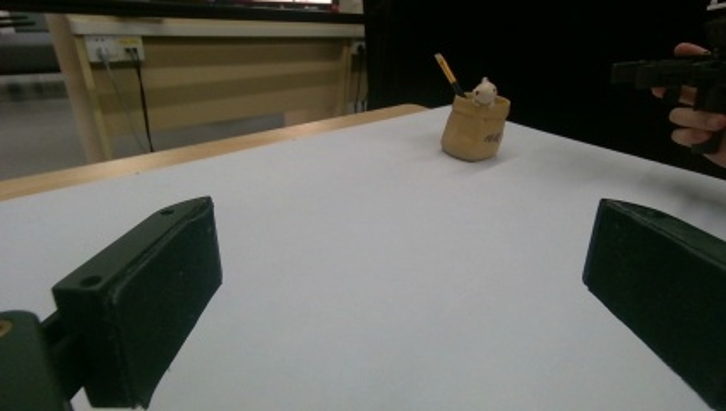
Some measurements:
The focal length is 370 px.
lens-to-pixel (x=206, y=71) distance: 153.3 cm
pixel (x=29, y=31) rearward offset from pixel (x=697, y=338): 248.4 cm
estimated depth of pixel (x=249, y=225): 32.5 cm
distance from camera to pixel (x=466, y=254): 31.4 cm
pixel (x=326, y=36) distance from lens: 184.0 cm
pixel (x=278, y=134) depth from viewpoint: 59.5 cm
